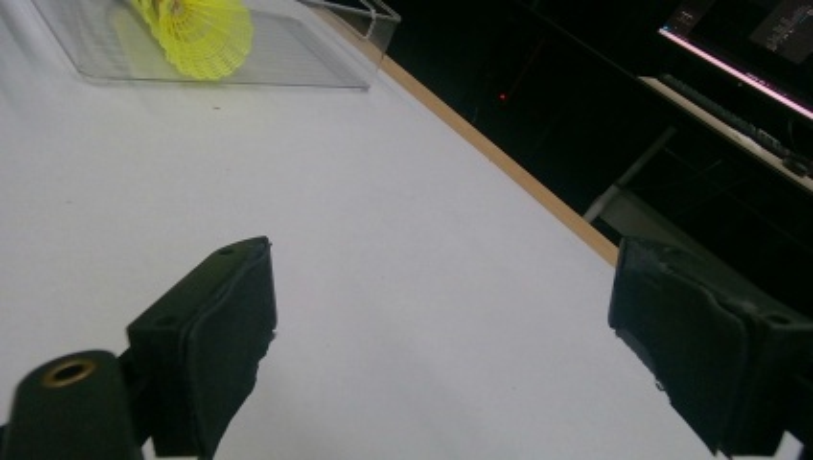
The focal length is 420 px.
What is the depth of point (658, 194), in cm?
147.7
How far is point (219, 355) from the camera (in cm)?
7.0
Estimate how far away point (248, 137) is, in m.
0.29
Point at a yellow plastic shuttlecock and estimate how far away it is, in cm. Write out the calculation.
Pixel: (202, 29)
Edges: (158, 40), (252, 40)
Apparent span = 252 - 158 = 94 px
Physical span ≈ 6.2 cm
Distance = focal length · physical span / apparent span = 420 · 6.2 / 94 = 27.7 cm
